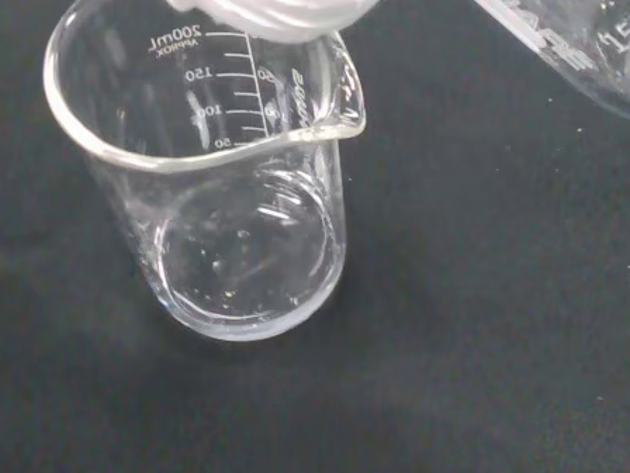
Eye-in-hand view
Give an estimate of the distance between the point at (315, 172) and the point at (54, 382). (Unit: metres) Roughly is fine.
0.10m
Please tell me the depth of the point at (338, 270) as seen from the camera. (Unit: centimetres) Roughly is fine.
28cm
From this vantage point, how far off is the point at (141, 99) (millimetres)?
247mm
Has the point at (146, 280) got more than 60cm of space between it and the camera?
no
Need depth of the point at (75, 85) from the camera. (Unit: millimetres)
213mm
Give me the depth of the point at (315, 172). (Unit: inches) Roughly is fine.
10in
